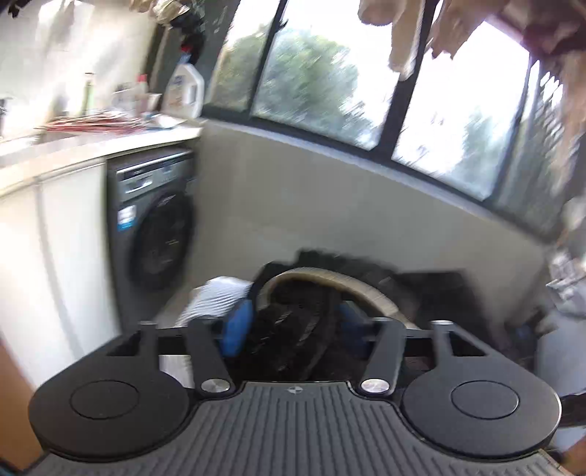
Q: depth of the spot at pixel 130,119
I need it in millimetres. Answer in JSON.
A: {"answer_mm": 912}
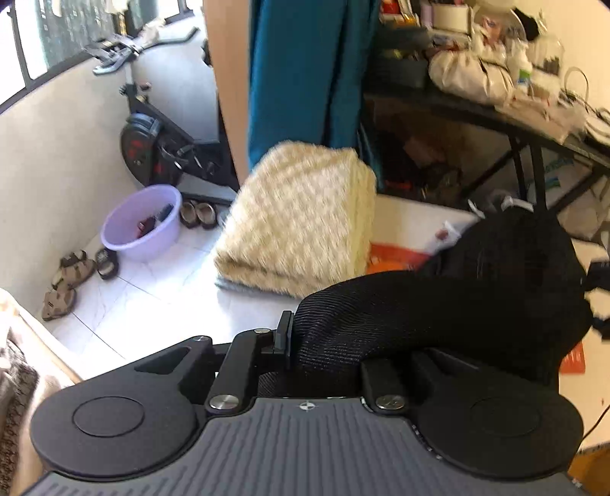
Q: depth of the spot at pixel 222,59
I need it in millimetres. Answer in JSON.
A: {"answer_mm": 636}
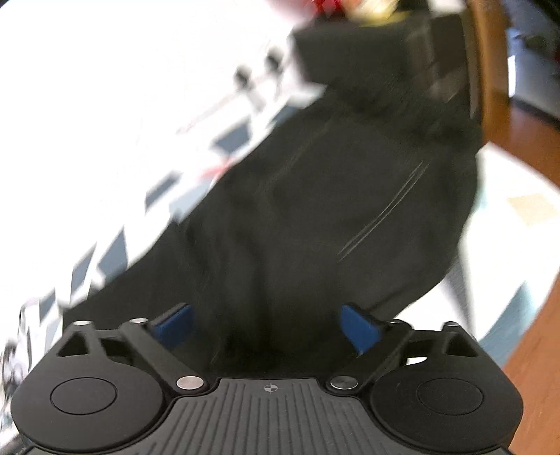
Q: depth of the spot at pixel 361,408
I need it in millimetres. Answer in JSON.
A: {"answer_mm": 47}
